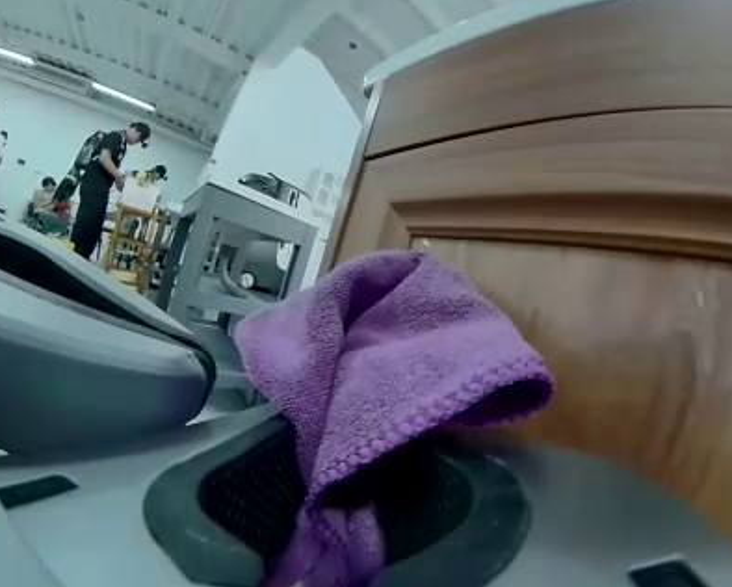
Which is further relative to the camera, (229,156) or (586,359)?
(229,156)

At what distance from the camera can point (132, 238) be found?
1724 mm

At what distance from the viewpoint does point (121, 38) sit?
199.1 cm

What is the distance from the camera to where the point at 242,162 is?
269.4 centimetres

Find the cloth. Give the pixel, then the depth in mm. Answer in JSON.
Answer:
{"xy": [379, 363], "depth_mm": 88}

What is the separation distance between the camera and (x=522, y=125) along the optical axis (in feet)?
0.345

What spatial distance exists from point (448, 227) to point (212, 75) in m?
4.688

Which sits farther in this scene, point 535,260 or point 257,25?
point 257,25

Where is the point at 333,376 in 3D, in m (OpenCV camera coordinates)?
(-0.011, 0.028, 0.092)

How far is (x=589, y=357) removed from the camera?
3.29 inches

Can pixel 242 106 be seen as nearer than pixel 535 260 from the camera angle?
No

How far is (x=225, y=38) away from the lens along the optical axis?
2217mm

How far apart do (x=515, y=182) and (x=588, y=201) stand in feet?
0.099

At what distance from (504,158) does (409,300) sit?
76 millimetres

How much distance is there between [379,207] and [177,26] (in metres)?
4.040

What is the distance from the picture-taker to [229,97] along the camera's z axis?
326.2cm

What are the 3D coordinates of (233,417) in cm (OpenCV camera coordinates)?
(-4.4, 4.3, 8.6)

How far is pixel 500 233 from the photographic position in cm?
11.4
